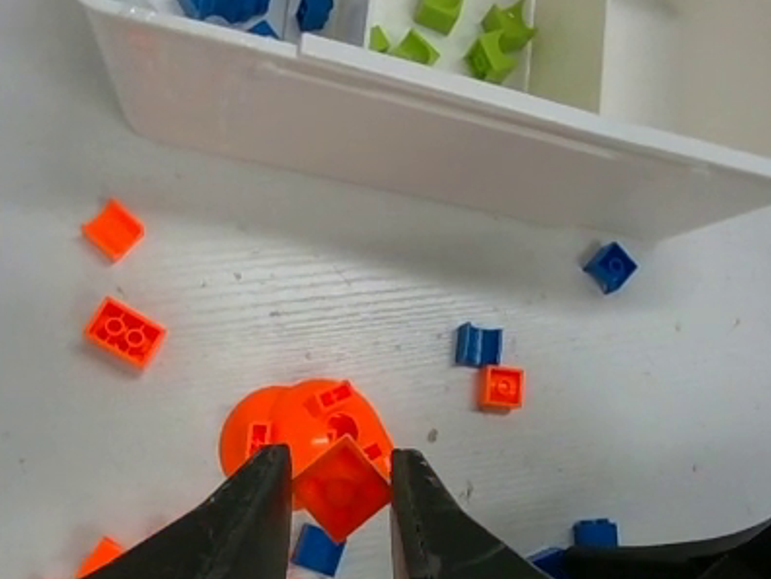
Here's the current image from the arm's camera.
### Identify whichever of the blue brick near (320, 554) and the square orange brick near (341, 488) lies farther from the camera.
The blue brick

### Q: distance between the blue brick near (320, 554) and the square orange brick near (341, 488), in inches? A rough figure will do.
6 in

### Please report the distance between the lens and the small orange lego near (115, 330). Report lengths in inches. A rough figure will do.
11 in

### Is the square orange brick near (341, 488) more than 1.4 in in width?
Nope

